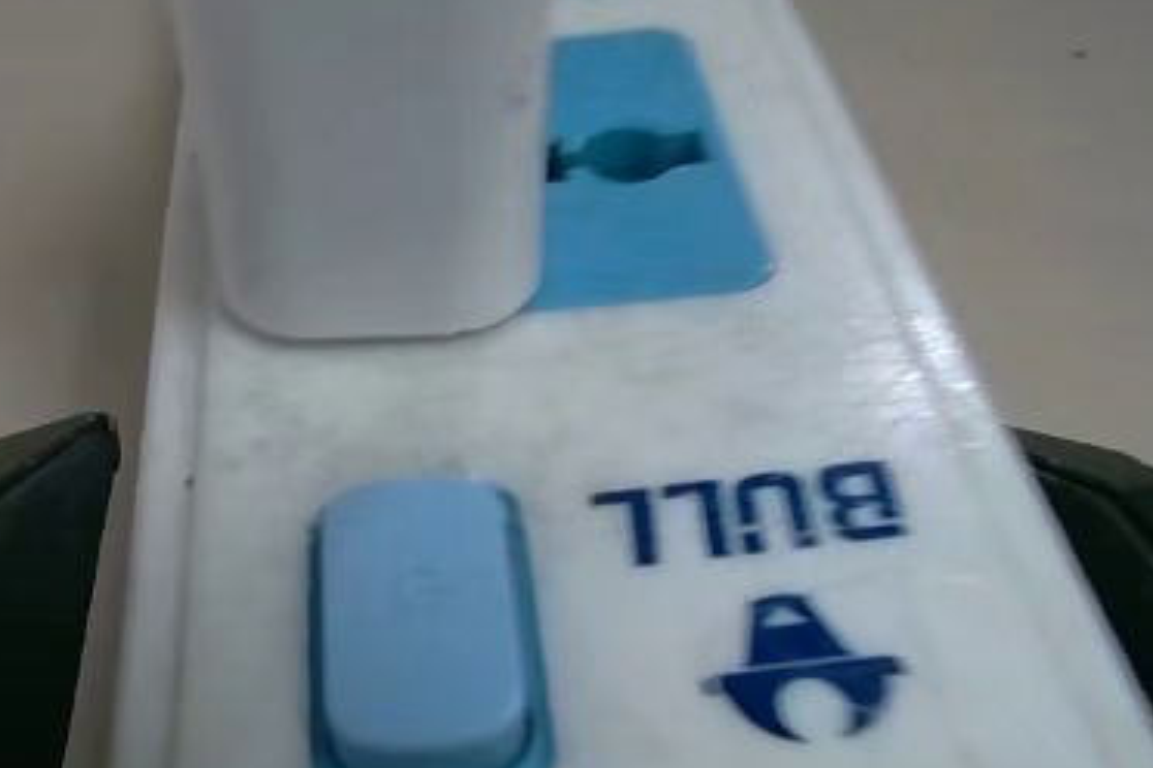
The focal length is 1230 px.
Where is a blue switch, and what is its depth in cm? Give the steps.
Position in the image: (429, 658)
Endpoints: (311, 648), (530, 635)
Size in pixels = sqrt((530 - 311)^2 + (648 - 635)^2) = 219 px
Physical size: about 1.2 cm
Distance = focal length * physical size / size in pixels = 1230 * 1.2 / 219 = 6.7 cm
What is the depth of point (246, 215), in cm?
7.9
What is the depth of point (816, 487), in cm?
7.6
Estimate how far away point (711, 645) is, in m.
0.069
